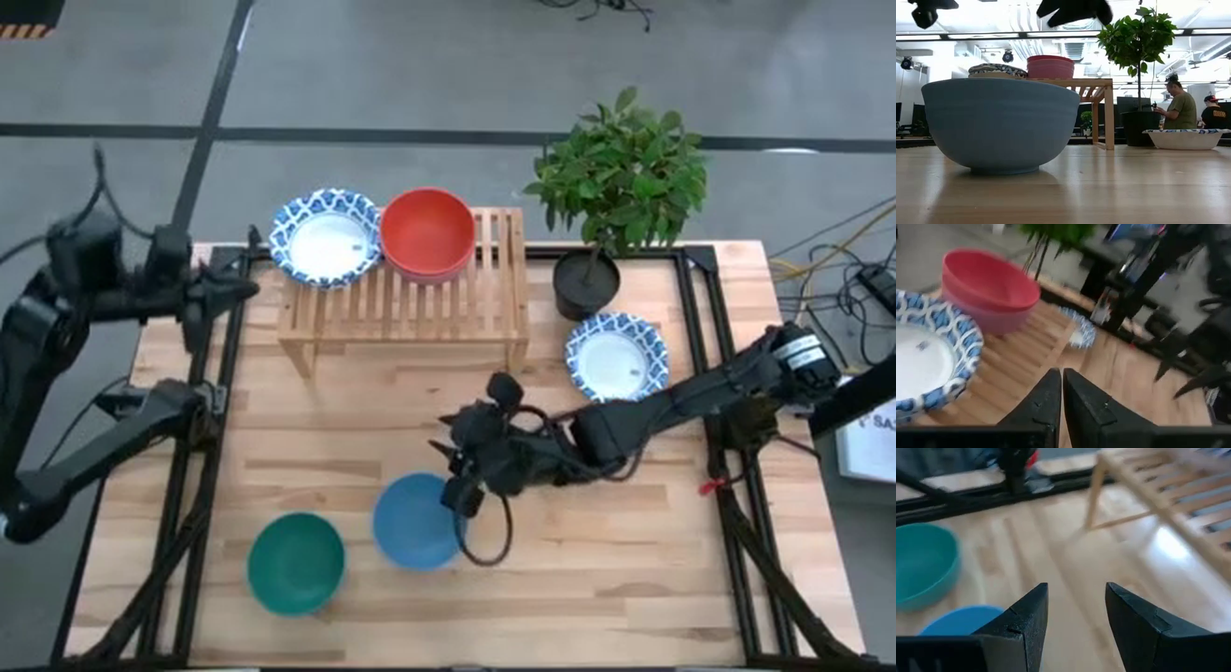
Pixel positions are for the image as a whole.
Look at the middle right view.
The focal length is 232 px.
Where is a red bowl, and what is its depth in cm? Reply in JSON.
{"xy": [992, 286], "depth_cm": 41.9}
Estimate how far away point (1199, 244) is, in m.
0.508
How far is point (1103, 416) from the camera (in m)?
0.062
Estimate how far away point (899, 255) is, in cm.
230.3
